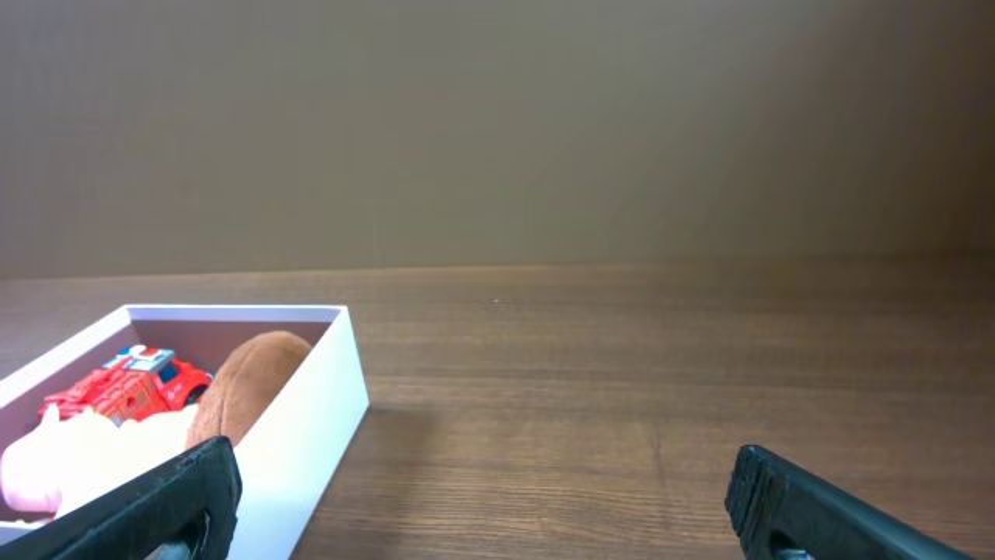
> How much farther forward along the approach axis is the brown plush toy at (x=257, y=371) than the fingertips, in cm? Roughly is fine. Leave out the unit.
18
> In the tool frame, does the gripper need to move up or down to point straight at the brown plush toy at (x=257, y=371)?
down
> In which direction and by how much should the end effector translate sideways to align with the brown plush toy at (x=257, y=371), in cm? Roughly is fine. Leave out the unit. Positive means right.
-15
